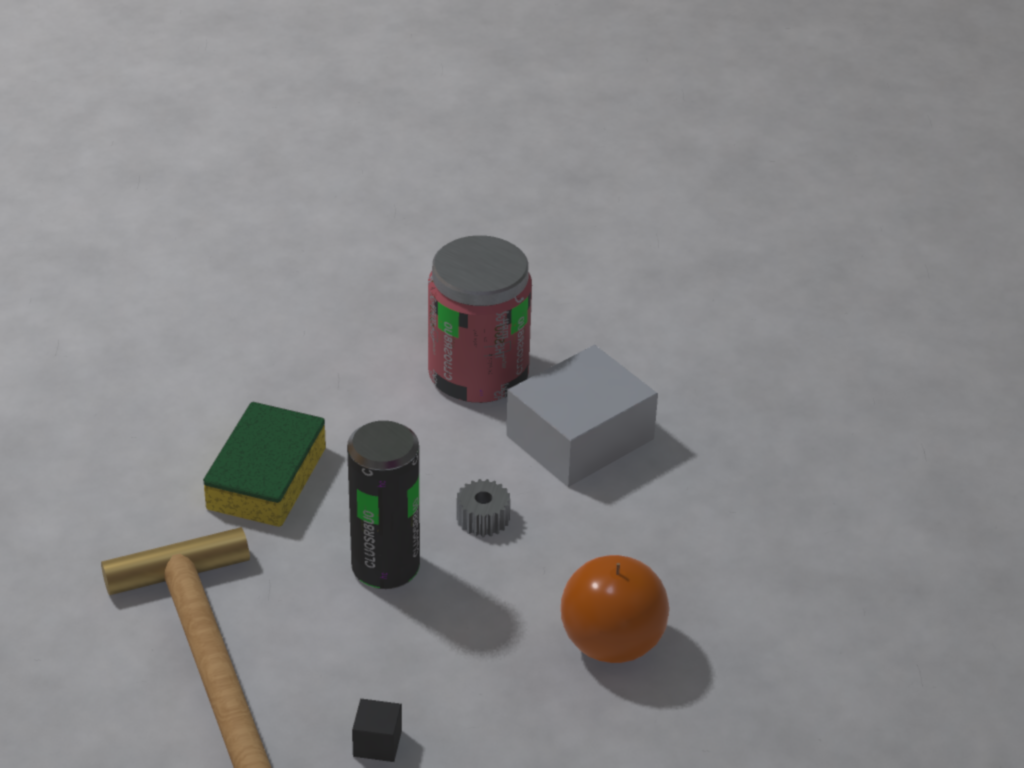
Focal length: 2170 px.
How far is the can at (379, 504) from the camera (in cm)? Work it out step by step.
True size ~ 5.2 cm
Endpoints: (349, 505), (419, 503)
Apparent size = sqrt((419 - 349)**2 + (505 - 503)**2) = 70 px
Distance from the camera = focal length * true size / apparent size = 2170 * 5.2 / 70 = 161.2 cm
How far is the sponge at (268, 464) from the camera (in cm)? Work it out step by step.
True size ~ 7.2 cm
Endpoints: (226, 441), (304, 485)
Apparent size = sqrt((304 - 226)**2 + (485 - 441)**2) = 90 px
Distance from the camera = focal length * true size / apparent size = 2170 * 7.2 / 90 = 173.6 cm
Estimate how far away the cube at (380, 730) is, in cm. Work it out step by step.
True size ~ 3.3 cm
Endpoints: (353, 727), (400, 733)
Apparent size = sqrt((400 - 353)**2 + (733 - 727)**2) = 47 px
Distance from the camera = focal length * true size / apparent size = 2170 * 3.3 / 47 = 152.4 cm
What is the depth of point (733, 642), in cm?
163.3
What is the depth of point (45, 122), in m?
2.131
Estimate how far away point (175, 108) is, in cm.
215.5
